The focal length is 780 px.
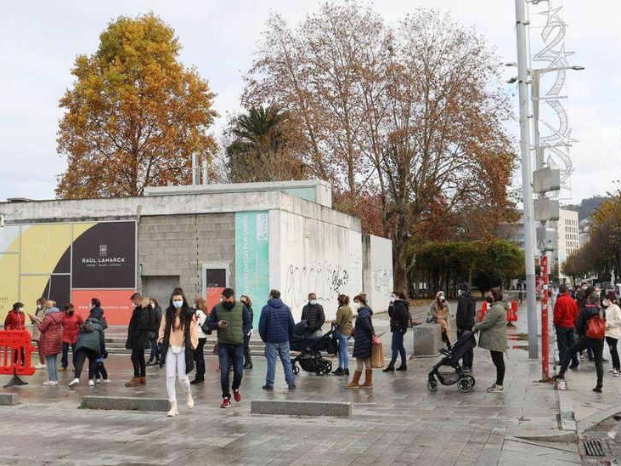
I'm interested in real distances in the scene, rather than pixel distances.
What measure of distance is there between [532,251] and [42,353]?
10.3 metres

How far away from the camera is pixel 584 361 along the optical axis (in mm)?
17506

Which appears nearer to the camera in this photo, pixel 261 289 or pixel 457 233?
pixel 261 289

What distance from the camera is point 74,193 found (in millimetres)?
37205

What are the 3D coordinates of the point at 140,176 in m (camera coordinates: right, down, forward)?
(-8.37, -2.79, 37.91)

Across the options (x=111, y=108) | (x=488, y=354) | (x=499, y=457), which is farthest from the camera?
(x=111, y=108)

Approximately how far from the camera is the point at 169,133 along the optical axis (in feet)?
120

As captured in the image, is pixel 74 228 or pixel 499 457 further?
pixel 74 228

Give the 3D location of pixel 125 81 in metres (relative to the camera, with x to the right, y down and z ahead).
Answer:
(-8.90, -7.29, 36.94)

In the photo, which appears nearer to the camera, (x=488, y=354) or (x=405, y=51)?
(x=488, y=354)

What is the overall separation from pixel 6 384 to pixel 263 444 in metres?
7.24

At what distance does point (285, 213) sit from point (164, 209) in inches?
154

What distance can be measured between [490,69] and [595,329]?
26.6m

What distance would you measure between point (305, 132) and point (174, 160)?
6.53 m

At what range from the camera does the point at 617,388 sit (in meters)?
13.2

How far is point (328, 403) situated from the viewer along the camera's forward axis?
9911mm

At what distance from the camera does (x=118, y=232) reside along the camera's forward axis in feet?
82.7

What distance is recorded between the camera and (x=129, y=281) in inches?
987

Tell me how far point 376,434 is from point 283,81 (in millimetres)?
31166

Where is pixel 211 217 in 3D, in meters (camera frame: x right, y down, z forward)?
(-3.12, -0.50, 24.50)

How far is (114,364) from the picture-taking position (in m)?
17.2

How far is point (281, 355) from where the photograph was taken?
1275 centimetres

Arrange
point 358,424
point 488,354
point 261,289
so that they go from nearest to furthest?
point 358,424
point 488,354
point 261,289
